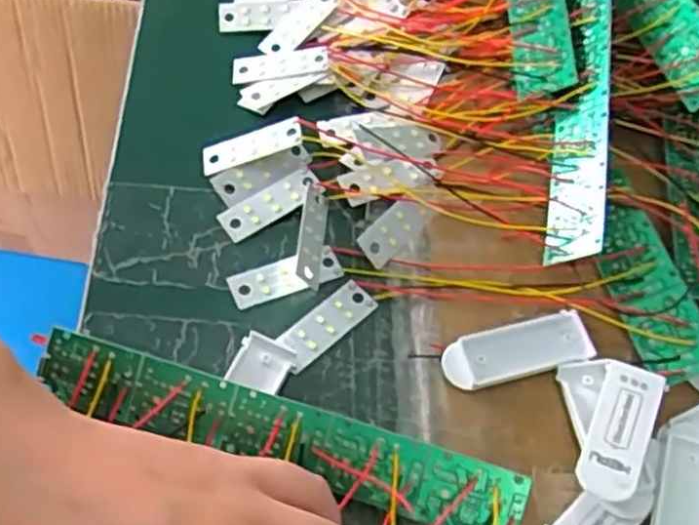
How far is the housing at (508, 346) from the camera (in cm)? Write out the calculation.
Opposite edges: (441, 370), (587, 331)
Actual size: about 5.8 cm
Size in the image = sqrt((587 - 441)^2 + (370 - 331)^2) = 151 px
Focal length: about 750 px
Distance from the camera = focal length * actual size / size in the image = 750 * 5.8 / 151 = 28.8 cm
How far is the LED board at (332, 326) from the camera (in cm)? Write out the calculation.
Opposite edges: (293, 370), (378, 302)
Actual size: about 4.3 cm
Size in the image = sqrt((378 - 293)^2 + (370 - 302)^2) = 109 px
Distance from the camera = focal length * actual size / size in the image = 750 * 4.3 / 109 = 29.6 cm
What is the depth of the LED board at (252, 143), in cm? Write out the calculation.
Opposite edges: (202, 163), (301, 128)
Actual size: about 4.7 cm
Size in the image = sqrt((301 - 202)^2 + (163 - 128)^2) = 105 px
Distance from the camera = focal length * actual size / size in the image = 750 * 4.7 / 105 = 33.6 cm
